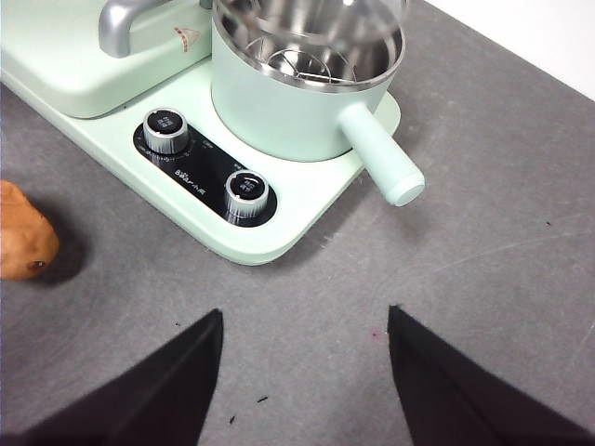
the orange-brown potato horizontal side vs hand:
Left.
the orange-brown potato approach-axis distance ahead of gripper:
161 millimeters.
